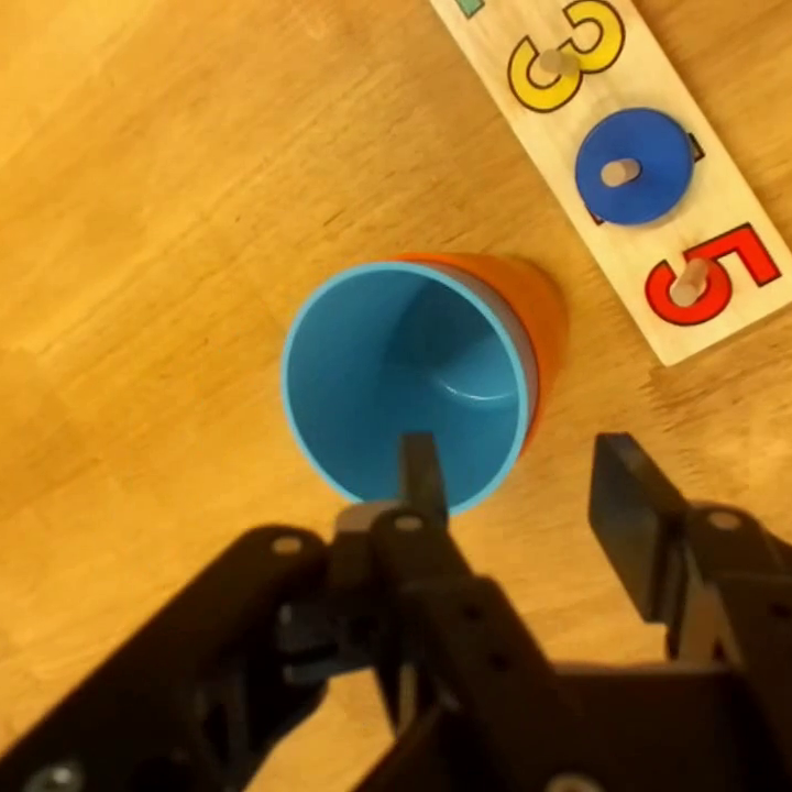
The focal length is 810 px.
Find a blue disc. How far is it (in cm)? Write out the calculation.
Pixel: (640, 135)
Endpoints: (575, 166), (692, 166)
Size in pixels = 692 - 575 = 117 px
Real size ≈ 3.7 cm
Distance = focal length * real size / size in pixels = 810 * 3.7 / 117 = 25.6 cm
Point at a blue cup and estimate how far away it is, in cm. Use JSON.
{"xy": [406, 359], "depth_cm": 32.6}
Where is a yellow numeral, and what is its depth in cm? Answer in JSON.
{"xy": [542, 97], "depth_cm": 28.2}
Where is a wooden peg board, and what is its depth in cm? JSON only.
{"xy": [718, 229], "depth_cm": 27.2}
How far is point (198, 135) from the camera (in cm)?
35.6
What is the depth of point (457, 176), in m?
0.315
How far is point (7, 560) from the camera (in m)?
0.497
